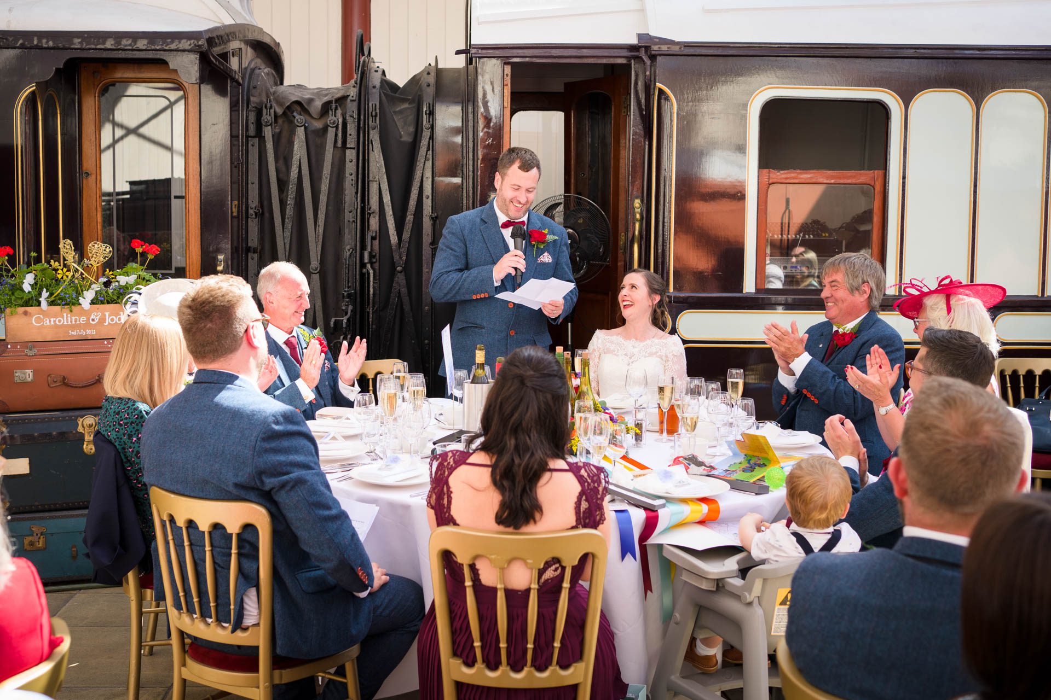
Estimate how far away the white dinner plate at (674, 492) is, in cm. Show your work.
Edges: (633, 483), (729, 490)
Real size ≈ 29.5 cm
Size in the image = √((729 − 633)² + (490 − 483)²) = 96 px
Focal length ≈ 880 px
Distance = focal length × real size / size in the image = 880 × 29.5 / 96 = 270.4 cm
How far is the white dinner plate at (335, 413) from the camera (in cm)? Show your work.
Edges: (316, 413), (353, 413)
Real size ≈ 16.1 cm
Size in the image = 353 − 316 = 37 px
Distance = focal length × real size / size in the image = 880 × 16.1 / 37 = 382.9 cm
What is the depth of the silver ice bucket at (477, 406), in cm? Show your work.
Edges: (478, 383), (474, 431)
Real size ≈ 18.1 cm
Size in the image = √((478 − 474)² + (431 − 383)²) = 48 px
Distance = focal length × real size / size in the image = 880 × 18.1 / 48 = 331.8 cm
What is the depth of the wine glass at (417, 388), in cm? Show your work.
Edges: (416, 372), (416, 408)
Real size ≈ 13.6 cm
Size in the image = 408 − 372 = 36 px
Distance = focal length × real size / size in the image = 880 × 13.6 / 36 = 332.4 cm
